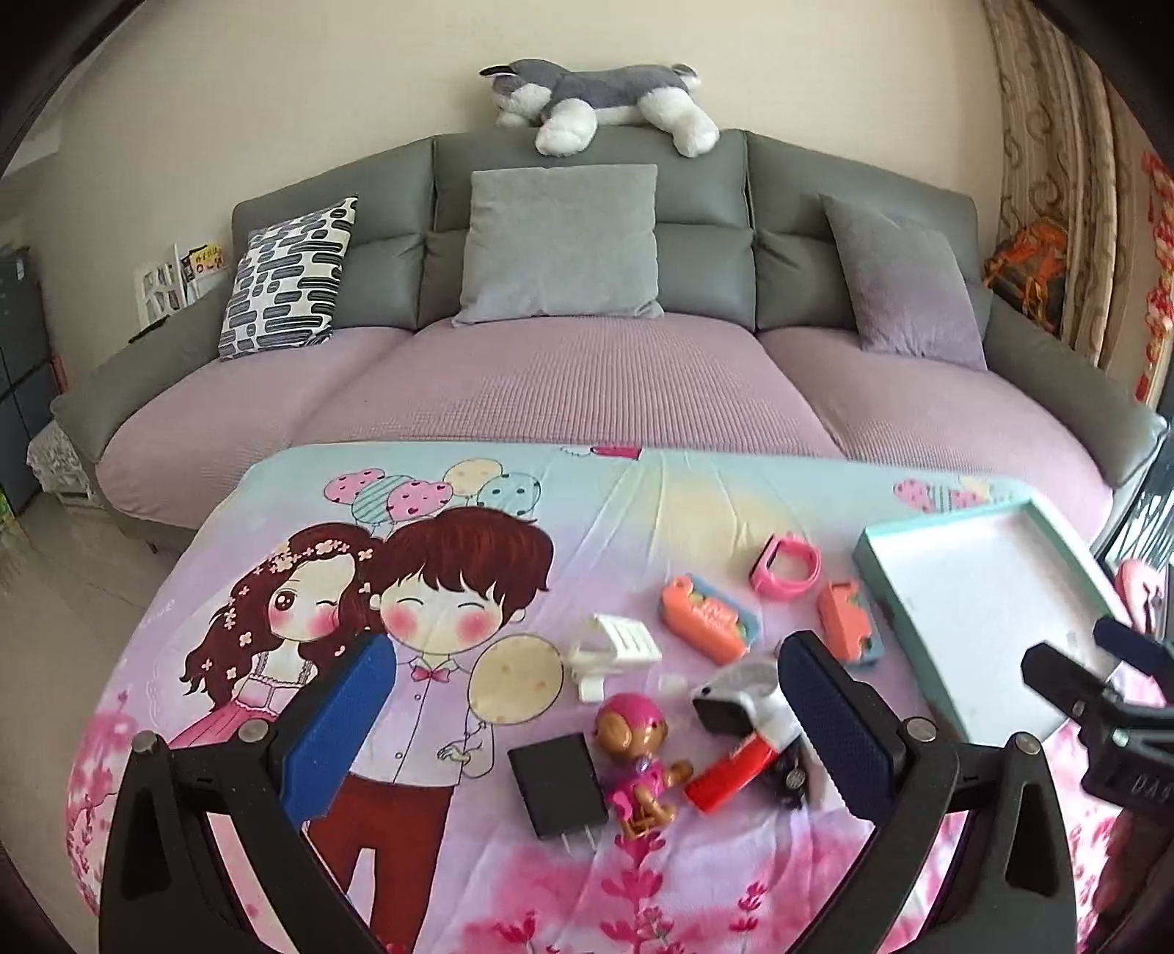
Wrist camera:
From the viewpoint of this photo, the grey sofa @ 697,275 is 864 mm away.
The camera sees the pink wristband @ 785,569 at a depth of 332 mm.
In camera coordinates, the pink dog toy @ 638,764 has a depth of 193 mm.
